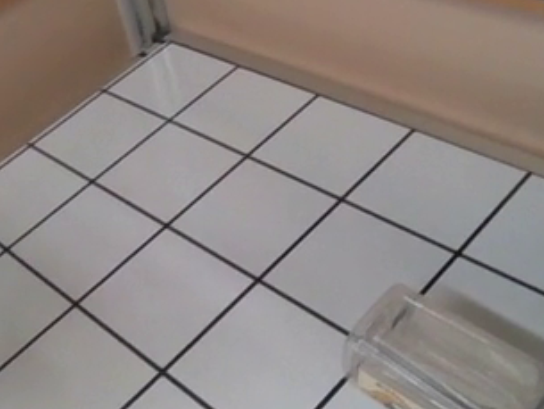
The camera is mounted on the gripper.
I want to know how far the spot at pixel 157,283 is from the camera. 53.2 centimeters
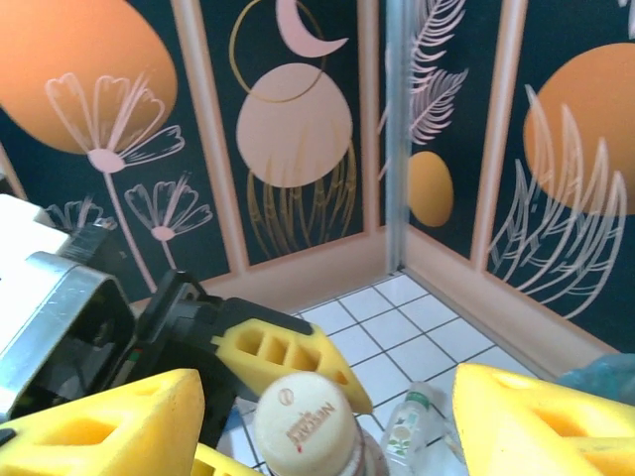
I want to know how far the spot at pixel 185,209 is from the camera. 78.3 centimeters
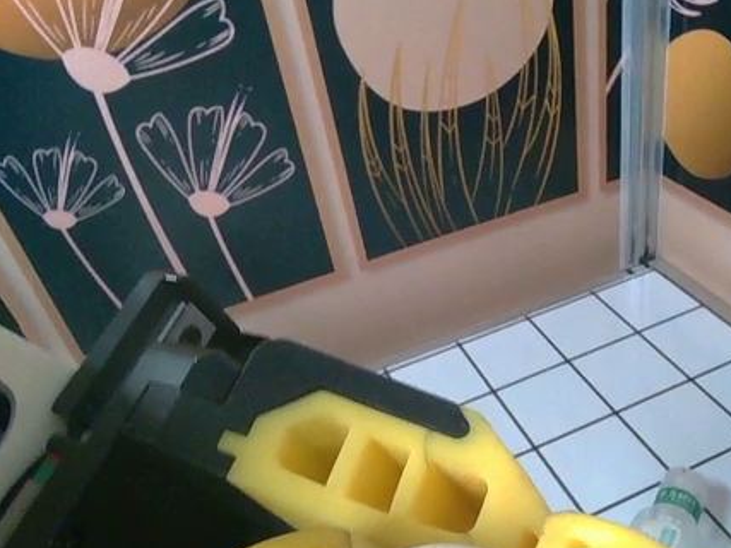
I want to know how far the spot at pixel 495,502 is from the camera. 10.0 centimeters
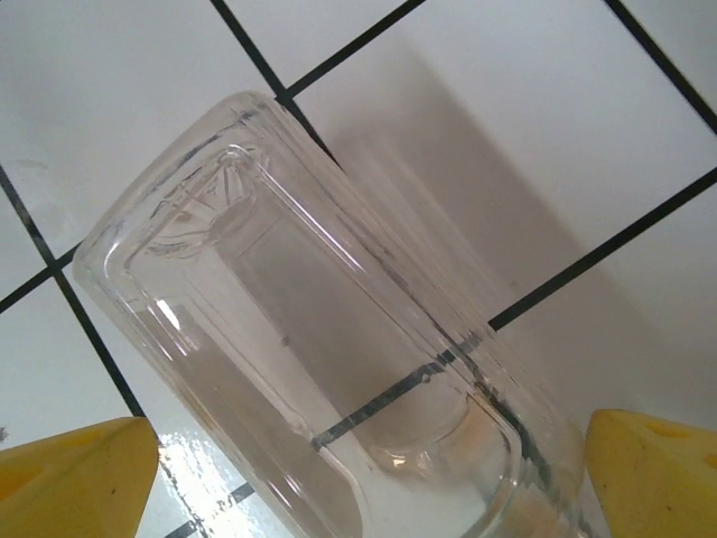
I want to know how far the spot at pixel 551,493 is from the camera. 13.0 centimeters
